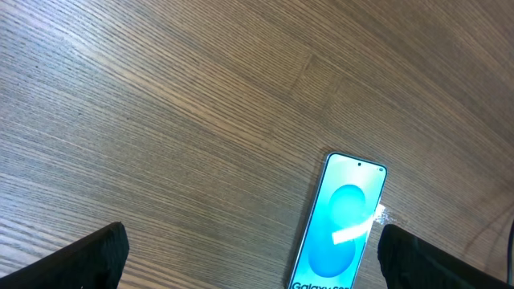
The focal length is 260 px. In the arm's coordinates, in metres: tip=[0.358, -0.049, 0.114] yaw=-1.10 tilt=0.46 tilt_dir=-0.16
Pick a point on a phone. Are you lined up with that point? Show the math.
Phone: at (340, 221)
Spot straight below the gripper: (213, 171)
Offset right in the image ≈ 0.119 m
Offset up in the image ≈ -0.054 m
Image right, in the arm's axes = (cos(yaw), sin(yaw)) = (cos(-1.10), sin(-1.10)) = (0.454, -0.891)
Image up, in the arm's axes = (-sin(yaw), cos(yaw)) = (0.891, 0.454)
Move = offset right · image right + offset up · image up = 0.119 · (0.454, -0.891) + (-0.054) · (0.891, 0.454) = (0.006, -0.131) m
Goal = tip + move = (0.358, -0.049) + (0.006, -0.131) = (0.364, -0.180) m
Length of the move = √(0.006² + (-0.131)²) = 0.131 m
Lined up (within 0.02 m)? 0.131 ≥ 0.02, so no
